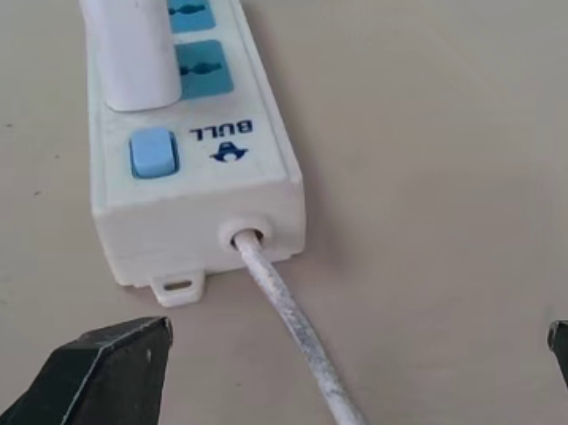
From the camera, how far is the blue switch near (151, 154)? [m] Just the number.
0.173
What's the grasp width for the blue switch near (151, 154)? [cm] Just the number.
1.3
